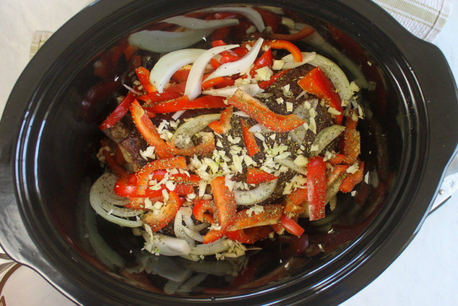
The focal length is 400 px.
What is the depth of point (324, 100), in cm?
30.5
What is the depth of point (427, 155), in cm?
26.1
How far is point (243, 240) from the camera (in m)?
0.32
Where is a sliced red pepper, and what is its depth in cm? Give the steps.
Location: (188, 104)
Edge pixels: (146, 108), (223, 101)
Apparent size = sqrt((223 - 146)**2 + (108 - 101)**2) = 77 px
Real size ~ 5.9 cm
Depth = focal length * real size / apparent size = 400 * 5.9 / 77 = 30.6 cm
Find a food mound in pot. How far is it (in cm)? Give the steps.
Location: (227, 133)
Edge pixels: (95, 209), (351, 64)
Apparent size = sqrt((351 - 95)**2 + (209 - 64)**2) = 294 px
Real size ~ 22.3 cm
Depth = focal length * real size / apparent size = 400 * 22.3 / 294 = 30.3 cm
